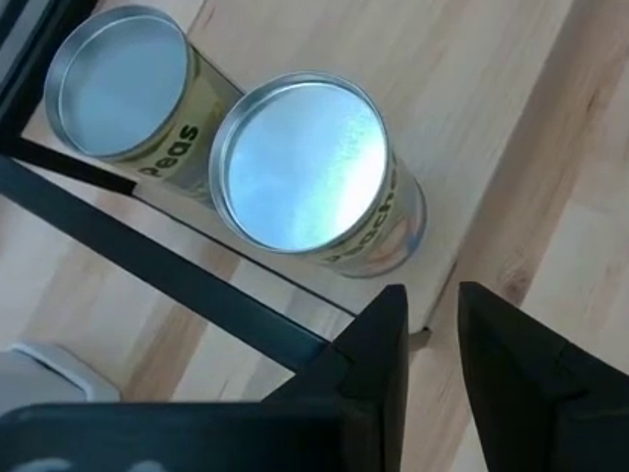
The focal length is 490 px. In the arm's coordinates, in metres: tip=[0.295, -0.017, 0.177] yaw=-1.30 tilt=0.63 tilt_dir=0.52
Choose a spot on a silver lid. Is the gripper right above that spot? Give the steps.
Silver lid: at (298, 159)
Going straight down, the gripper lands at: (460, 331)
Error right in the image ≈ -0.050 m
Error up in the image ≈ 0.058 m
Image right, in the arm's axes = (cos(yaw), sin(yaw)) = (cos(-1.30), sin(-1.30)) = (0.267, -0.964)
Image up, in the arm's axes = (-sin(yaw), cos(yaw)) = (0.964, 0.267)
Move = error right × image right + error up × image up = -0.050 × (0.267, -0.964) + 0.058 × (0.964, 0.267) = (0.043, 0.064) m
New position = tip + move = (0.295, -0.017) + (0.043, 0.064) = (0.338, 0.047) m
Length of the move = √(0.043² + 0.064²) = 0.077 m
Lined up (within 0.02 m)? 0.077 ≥ 0.02, so no
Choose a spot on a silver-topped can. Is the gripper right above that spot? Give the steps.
Silver-topped can: at (141, 99)
Going straight down, the gripper lands at: (460, 331)
Error right in the image ≈ -0.119 m
Error up in the image ≈ 0.088 m
Image right, in the arm's axes = (cos(yaw), sin(yaw)) = (cos(-1.30), sin(-1.30)) = (0.267, -0.964)
Image up, in the arm's axes = (-sin(yaw), cos(yaw)) = (0.964, 0.267)
Move = error right × image right + error up × image up = -0.119 × (0.267, -0.964) + 0.088 × (0.964, 0.267) = (0.053, 0.138) m
New position = tip + move = (0.295, -0.017) + (0.053, 0.138) = (0.348, 0.121) m
Length of the move = √(0.053² + 0.138²) = 0.148 m
Lined up (within 0.02 m)? 0.148 ≥ 0.02, so no
